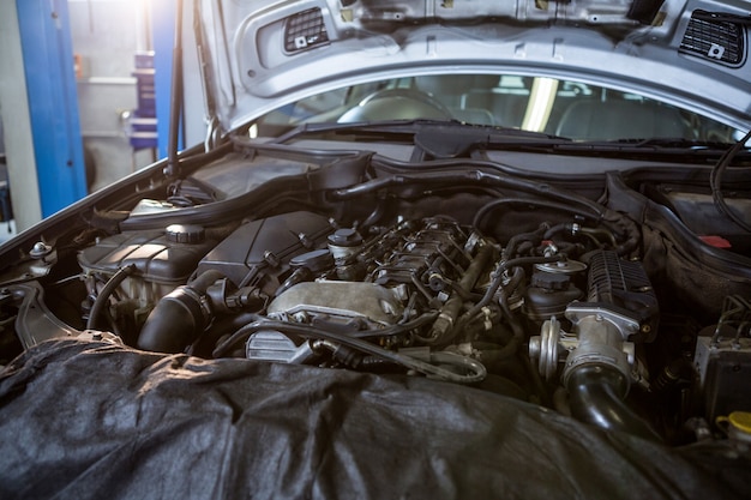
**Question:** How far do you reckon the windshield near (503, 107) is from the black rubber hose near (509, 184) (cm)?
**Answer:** about 60 cm

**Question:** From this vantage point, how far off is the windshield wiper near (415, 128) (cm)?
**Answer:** about 237 cm

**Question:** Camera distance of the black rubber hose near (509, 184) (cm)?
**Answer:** about 209 cm

